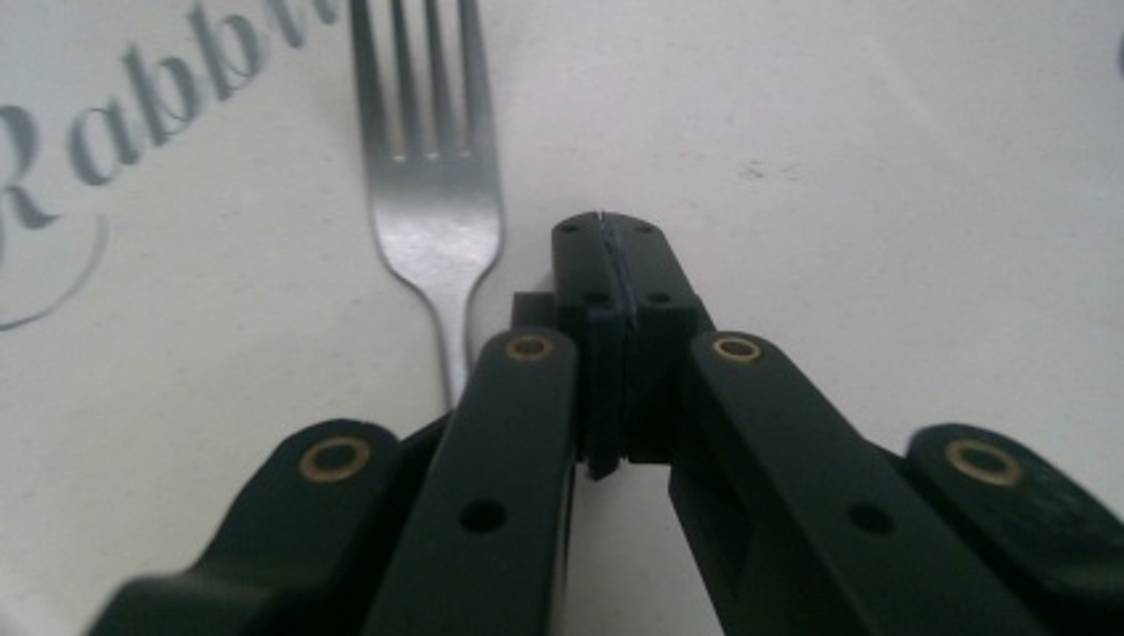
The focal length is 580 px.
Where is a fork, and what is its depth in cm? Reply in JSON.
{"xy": [430, 184], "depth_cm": 10.6}
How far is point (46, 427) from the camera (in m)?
0.091
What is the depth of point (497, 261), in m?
0.107
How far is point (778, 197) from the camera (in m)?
0.119
